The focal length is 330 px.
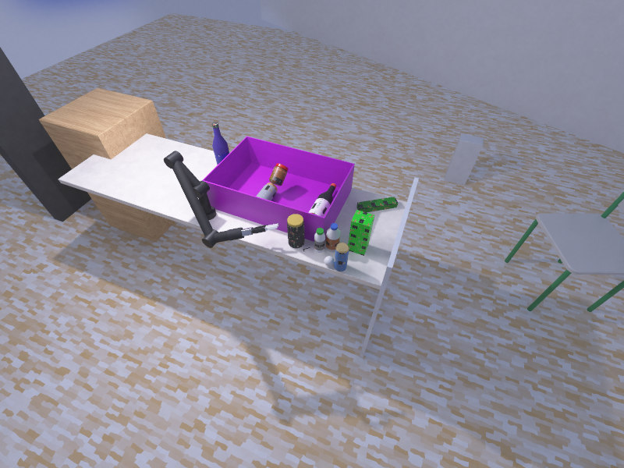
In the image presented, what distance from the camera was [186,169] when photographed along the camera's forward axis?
1.407 meters

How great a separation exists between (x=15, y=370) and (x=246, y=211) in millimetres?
1609

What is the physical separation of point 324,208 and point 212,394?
3.782 feet

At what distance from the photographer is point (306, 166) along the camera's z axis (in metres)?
1.710

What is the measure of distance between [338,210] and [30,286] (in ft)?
6.995

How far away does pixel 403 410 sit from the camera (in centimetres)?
169.2

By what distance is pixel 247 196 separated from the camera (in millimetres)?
1437

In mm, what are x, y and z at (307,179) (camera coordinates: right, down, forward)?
(-23, -291, 1760)

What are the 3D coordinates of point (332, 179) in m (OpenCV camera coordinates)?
(0.107, -0.285, 1.700)

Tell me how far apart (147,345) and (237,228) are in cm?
109.3

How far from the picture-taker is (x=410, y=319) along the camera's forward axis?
2031mm

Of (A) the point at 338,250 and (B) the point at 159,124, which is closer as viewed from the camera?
(A) the point at 338,250

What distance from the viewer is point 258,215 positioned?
1.506 m

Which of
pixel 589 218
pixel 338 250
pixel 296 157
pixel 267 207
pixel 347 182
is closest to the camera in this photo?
pixel 338 250

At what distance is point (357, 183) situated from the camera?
113.58 inches

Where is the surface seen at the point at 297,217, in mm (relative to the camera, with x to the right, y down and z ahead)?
(-60, -70, 1366)

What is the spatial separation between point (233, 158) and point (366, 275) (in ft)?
2.935

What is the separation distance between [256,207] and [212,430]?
3.709 ft

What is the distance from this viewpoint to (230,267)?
2282 mm

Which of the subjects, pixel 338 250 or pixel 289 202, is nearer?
pixel 338 250

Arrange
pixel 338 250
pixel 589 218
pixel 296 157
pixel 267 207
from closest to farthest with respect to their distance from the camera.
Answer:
1. pixel 338 250
2. pixel 267 207
3. pixel 296 157
4. pixel 589 218

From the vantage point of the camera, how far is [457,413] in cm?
168.5

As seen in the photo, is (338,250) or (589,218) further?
(589,218)
